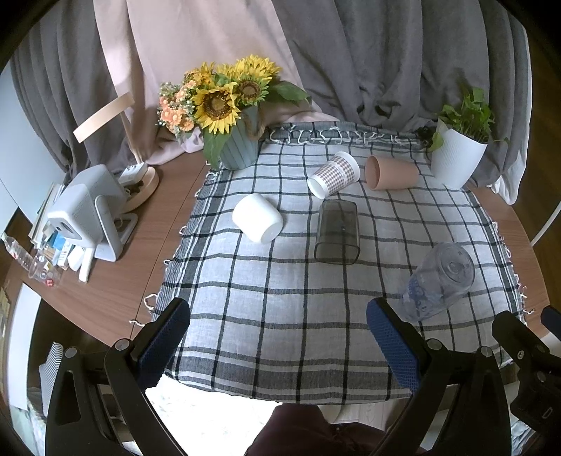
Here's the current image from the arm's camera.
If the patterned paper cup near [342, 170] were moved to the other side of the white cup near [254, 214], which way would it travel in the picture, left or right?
left
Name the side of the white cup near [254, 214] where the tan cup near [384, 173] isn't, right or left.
left
